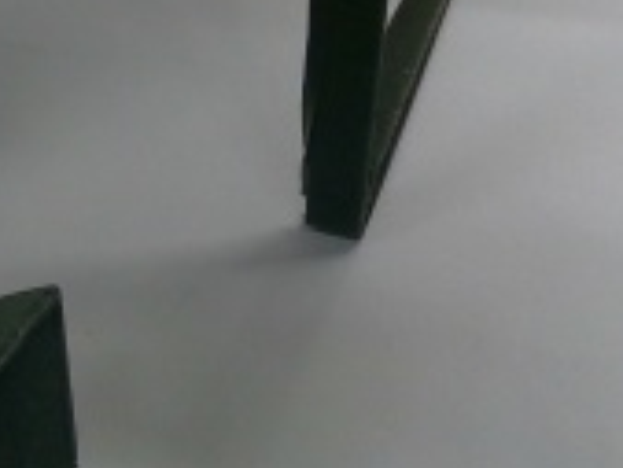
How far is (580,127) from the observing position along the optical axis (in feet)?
0.693

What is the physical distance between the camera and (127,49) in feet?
0.772

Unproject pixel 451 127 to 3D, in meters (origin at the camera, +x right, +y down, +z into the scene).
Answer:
(0.036, -0.027, 0.210)

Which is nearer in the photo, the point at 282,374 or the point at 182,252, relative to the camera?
the point at 282,374

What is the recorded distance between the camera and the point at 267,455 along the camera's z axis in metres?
0.138

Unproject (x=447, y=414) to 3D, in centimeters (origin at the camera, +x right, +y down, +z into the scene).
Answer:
(2.5, 3.3, 14.5)

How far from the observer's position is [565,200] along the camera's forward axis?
7.48 inches

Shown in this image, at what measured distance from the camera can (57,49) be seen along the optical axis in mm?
235

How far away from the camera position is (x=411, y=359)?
15.4 centimetres

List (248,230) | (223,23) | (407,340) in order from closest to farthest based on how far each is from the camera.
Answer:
(407,340) → (248,230) → (223,23)

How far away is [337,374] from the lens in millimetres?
151

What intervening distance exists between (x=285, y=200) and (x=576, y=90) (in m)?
0.093

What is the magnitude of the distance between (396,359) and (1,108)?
12.7 centimetres

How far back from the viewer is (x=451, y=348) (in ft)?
0.513

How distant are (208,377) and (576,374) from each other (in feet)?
0.232

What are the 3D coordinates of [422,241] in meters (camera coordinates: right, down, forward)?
(0.025, 0.002, 0.178)

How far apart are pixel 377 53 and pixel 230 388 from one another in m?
0.066

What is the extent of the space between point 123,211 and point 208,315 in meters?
0.038

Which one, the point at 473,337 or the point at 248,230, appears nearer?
the point at 473,337

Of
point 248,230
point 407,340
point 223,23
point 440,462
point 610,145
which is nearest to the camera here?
point 440,462

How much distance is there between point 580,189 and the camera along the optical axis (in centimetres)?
19.3

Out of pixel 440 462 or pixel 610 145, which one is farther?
pixel 610 145
